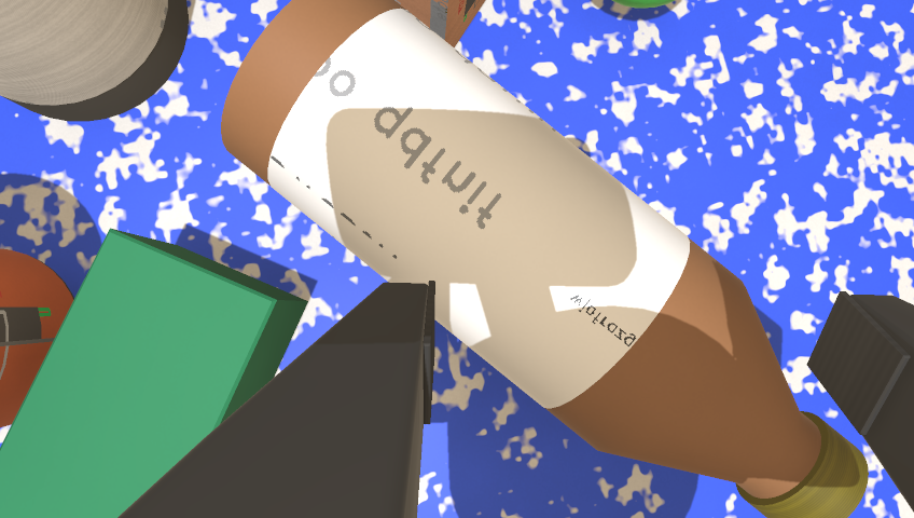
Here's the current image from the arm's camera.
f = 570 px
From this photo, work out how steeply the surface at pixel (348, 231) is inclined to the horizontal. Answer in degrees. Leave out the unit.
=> 63
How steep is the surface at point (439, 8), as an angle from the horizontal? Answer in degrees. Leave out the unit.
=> 90
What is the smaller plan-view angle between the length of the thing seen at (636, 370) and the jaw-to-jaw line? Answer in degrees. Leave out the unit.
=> 37
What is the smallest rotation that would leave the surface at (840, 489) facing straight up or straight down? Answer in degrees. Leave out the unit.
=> 2
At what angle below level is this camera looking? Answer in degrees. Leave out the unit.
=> 84
